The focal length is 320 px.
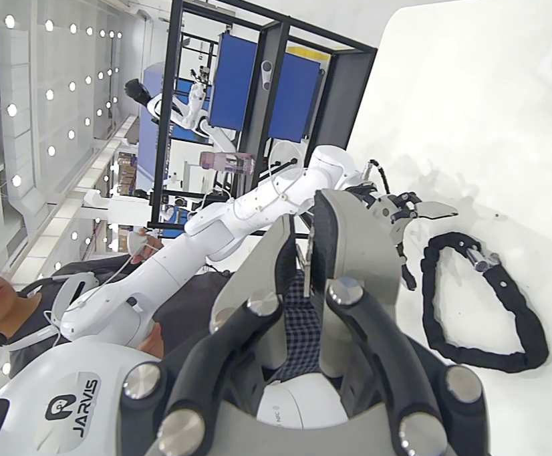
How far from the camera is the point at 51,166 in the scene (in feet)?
19.742

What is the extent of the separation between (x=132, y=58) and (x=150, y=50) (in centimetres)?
40.4

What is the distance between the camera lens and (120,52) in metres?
6.294

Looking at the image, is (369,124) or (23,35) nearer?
(369,124)

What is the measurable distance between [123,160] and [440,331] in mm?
6822

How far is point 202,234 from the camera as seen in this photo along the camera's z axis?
2.115ft

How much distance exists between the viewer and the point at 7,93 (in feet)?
14.952

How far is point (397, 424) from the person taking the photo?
60mm

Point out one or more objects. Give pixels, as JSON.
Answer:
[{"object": "chain lock", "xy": [486, 303]}]

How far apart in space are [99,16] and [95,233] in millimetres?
4120

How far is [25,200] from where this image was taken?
17.560 ft

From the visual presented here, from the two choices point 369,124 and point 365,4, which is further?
point 365,4

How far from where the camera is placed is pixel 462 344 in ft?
1.564

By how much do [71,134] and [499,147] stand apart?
7.452 metres

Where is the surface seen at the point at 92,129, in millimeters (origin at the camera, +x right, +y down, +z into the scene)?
(-3610, -1921, 6482)

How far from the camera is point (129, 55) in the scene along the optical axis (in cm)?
633.3

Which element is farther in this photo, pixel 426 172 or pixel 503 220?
pixel 426 172

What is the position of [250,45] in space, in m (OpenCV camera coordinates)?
(-0.182, -1.189, 2.046)
